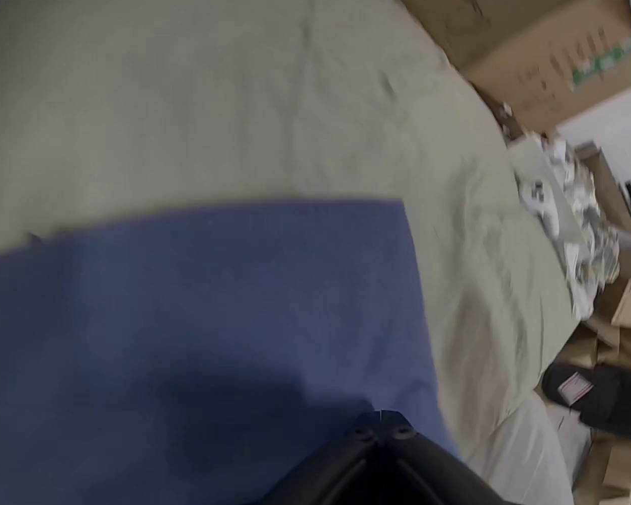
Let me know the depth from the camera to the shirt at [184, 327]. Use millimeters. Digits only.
117
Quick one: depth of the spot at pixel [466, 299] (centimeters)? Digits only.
21.0
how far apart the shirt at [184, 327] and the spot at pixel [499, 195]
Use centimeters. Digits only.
39.2
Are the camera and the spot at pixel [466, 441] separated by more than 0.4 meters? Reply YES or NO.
NO
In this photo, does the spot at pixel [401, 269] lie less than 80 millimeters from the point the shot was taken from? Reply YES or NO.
NO
